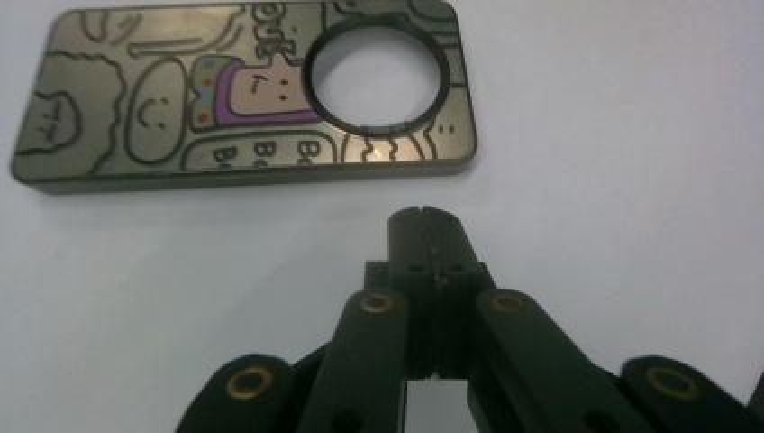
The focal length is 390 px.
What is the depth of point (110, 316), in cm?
13.2
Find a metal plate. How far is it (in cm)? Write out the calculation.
Pixel: (152, 116)
Edge pixels: (29, 103), (465, 82)
Span in pixels = sqrt((465 - 29)^2 + (103 - 82)^2) = 437 px
Real span ≈ 16.4 cm
Distance = focal length * real span / span in pixels = 390 * 16.4 / 437 = 14.6 cm
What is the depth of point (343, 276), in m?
0.14
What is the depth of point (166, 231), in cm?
14.2
